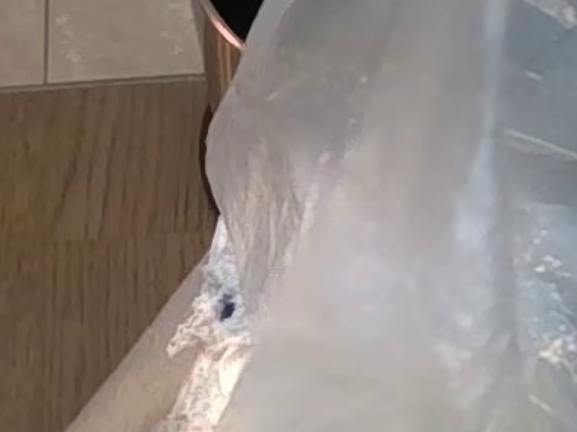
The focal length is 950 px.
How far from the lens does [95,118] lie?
76.6 centimetres

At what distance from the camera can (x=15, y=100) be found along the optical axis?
0.77 metres

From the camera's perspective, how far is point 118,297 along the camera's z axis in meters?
0.72

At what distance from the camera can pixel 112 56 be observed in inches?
30.85

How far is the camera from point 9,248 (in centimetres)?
72.9

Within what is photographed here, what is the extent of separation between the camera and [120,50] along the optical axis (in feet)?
2.58

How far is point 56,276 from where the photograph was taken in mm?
722

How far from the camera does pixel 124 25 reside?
2.601 feet

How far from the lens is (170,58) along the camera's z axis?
30.85 inches
